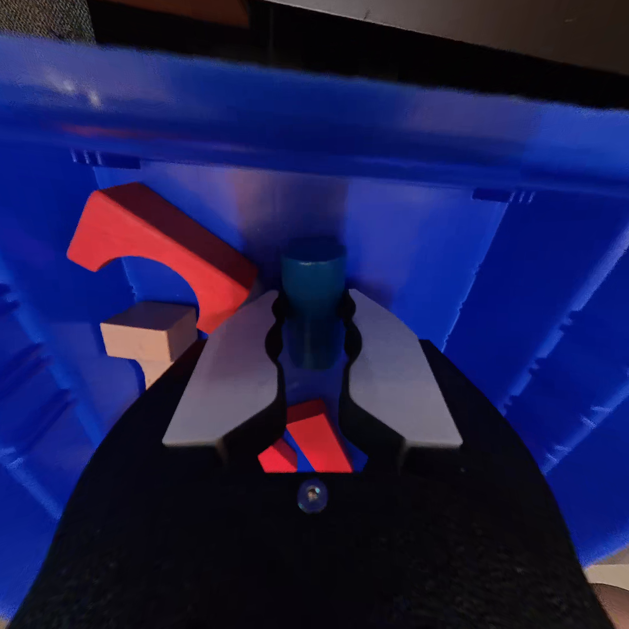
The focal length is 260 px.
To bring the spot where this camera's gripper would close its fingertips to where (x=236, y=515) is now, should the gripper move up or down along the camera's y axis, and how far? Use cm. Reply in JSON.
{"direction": "down", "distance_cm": 4.6}

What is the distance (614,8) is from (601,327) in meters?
0.112

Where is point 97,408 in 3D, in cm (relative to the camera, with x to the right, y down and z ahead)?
(-10.0, 4.3, 12.2)

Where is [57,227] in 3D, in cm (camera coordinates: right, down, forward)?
(-9.2, -3.1, 9.5)

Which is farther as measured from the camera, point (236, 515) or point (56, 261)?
point (56, 261)

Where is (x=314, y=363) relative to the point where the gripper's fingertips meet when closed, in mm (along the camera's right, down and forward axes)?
(1, 36, -7)

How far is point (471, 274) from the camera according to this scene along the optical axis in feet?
0.475

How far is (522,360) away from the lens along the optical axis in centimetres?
11.9

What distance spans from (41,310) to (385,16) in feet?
0.518

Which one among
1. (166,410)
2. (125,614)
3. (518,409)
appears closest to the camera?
(125,614)

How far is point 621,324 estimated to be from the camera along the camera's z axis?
8.6 centimetres

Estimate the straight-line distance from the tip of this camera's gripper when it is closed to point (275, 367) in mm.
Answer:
68

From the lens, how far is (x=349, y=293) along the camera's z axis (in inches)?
4.69

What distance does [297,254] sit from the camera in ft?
0.365

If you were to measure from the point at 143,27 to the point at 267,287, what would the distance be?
104mm

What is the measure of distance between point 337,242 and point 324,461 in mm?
171

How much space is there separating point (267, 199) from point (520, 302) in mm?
123

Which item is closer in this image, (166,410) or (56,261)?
(166,410)

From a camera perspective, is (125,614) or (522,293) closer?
(125,614)

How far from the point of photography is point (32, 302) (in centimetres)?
9.0

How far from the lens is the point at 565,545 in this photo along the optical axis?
0.151 ft

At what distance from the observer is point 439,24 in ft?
0.305

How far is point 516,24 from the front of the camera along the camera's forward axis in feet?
0.308

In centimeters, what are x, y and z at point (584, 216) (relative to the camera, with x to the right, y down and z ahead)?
(9.6, -3.5, 9.4)

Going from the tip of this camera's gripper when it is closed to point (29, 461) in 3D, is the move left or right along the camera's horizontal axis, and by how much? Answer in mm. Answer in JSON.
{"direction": "left", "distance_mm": 101}

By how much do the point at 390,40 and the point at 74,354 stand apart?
172mm

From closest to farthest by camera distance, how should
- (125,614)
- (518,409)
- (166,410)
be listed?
(125,614), (166,410), (518,409)
